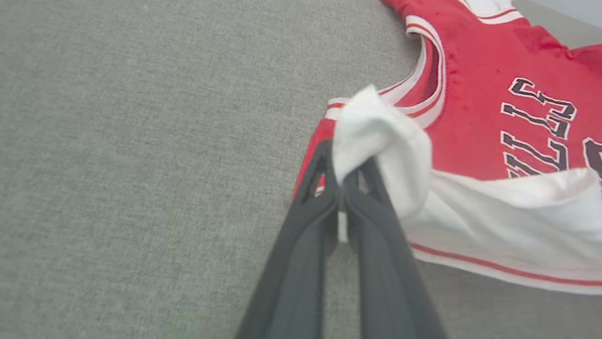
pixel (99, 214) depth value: 191 mm
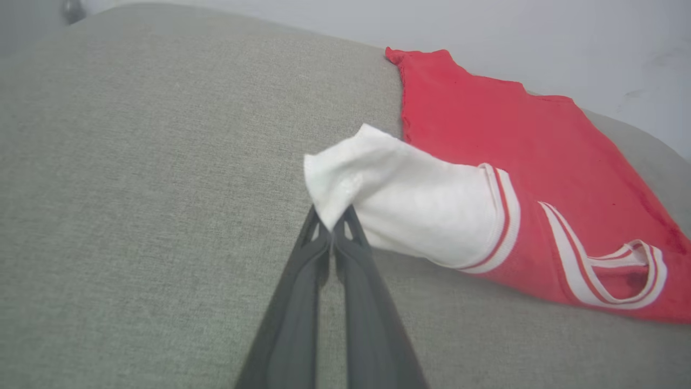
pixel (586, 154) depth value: 333 mm
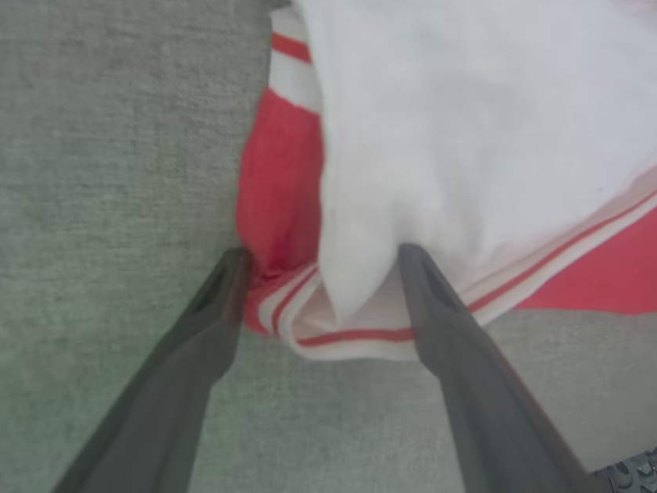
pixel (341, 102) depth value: 95 mm
